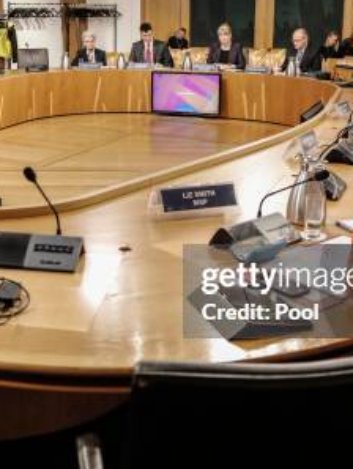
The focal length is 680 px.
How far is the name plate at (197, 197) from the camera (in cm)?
231.2
